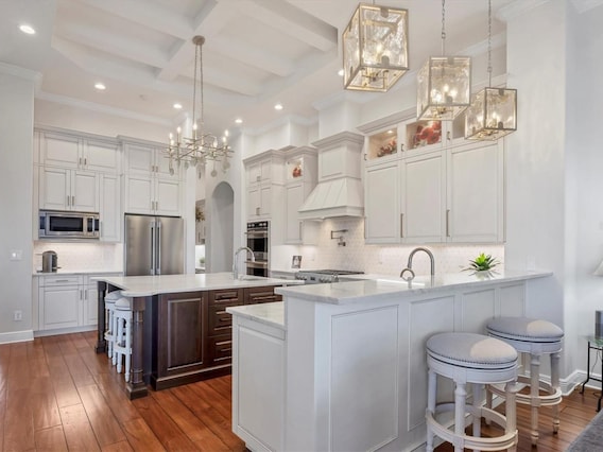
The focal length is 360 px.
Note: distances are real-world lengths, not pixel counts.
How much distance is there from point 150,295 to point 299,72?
3651 millimetres

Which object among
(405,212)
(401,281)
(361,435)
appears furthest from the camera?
(405,212)

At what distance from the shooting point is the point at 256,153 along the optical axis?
732 centimetres

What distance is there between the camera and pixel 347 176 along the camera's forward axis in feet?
17.2

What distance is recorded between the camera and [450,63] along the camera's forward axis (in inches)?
91.7

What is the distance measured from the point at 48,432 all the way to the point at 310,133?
554 centimetres

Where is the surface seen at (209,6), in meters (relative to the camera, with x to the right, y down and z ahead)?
(-0.96, -2.29, 3.71)

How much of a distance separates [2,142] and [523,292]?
6.28m

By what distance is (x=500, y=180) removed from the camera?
364 centimetres

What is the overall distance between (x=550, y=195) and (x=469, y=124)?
3.41 feet

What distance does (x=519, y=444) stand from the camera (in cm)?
235

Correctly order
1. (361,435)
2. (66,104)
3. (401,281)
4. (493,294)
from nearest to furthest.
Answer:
(361,435)
(401,281)
(493,294)
(66,104)

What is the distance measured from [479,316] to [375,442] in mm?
1265

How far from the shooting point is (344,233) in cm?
574

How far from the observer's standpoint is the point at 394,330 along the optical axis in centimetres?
204

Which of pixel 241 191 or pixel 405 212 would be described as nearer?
pixel 405 212

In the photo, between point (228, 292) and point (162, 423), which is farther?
point (228, 292)

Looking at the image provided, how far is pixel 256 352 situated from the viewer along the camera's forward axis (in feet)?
6.88

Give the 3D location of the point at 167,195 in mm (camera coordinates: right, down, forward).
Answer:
(-2417, -545, 6369)

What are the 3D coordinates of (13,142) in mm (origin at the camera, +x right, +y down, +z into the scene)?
(-3821, -1105, 4668)

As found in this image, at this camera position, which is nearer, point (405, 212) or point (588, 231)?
point (588, 231)

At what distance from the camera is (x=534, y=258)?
131 inches

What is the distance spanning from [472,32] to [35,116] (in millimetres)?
6408
